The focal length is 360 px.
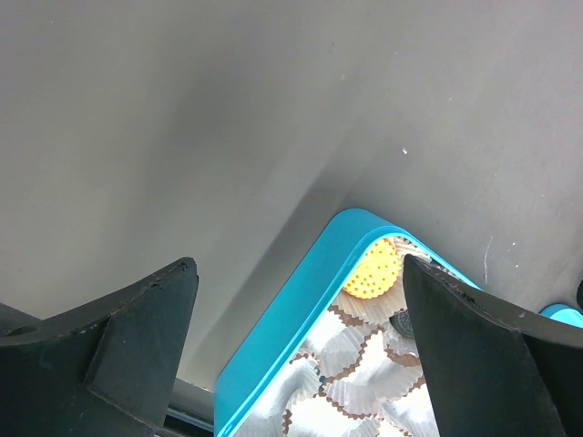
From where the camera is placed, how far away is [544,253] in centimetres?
30.2

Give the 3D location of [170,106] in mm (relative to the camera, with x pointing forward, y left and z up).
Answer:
(212, 75, 67)

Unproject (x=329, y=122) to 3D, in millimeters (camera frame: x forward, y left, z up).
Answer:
(236, -22, 64)

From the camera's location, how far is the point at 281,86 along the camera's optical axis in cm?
22.4

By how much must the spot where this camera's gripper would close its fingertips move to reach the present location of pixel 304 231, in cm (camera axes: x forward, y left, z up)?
(10.0, -0.5, 1.0)

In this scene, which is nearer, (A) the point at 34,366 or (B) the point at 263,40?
(A) the point at 34,366

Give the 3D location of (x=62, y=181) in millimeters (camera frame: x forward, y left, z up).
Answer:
(208, 138, 22)

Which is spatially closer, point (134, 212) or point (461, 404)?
point (461, 404)

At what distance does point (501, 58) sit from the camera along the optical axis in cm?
25.2

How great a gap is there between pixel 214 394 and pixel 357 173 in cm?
18.7

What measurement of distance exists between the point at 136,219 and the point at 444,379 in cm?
19.2

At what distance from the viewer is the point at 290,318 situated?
22.2 cm

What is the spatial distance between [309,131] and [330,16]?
0.234 ft

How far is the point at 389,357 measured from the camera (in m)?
0.256

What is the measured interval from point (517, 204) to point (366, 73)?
0.541 feet

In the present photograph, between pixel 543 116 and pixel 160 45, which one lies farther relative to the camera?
pixel 543 116

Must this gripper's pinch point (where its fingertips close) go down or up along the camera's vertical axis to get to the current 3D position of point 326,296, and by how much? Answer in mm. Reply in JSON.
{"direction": "down", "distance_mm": 25}

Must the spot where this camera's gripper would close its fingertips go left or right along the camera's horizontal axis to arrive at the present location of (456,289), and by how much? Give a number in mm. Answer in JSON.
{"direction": "right", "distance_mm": 46}

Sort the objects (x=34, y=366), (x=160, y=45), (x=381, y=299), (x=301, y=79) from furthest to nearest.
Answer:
1. (x=381, y=299)
2. (x=301, y=79)
3. (x=160, y=45)
4. (x=34, y=366)

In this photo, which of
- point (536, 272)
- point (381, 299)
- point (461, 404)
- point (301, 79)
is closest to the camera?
point (461, 404)

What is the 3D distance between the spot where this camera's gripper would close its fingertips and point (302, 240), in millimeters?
102

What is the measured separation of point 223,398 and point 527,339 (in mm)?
216

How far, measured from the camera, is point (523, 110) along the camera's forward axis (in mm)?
266

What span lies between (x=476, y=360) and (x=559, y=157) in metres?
0.272

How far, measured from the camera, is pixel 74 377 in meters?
0.069

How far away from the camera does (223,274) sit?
243 mm

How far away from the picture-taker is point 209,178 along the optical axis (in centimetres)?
22.7
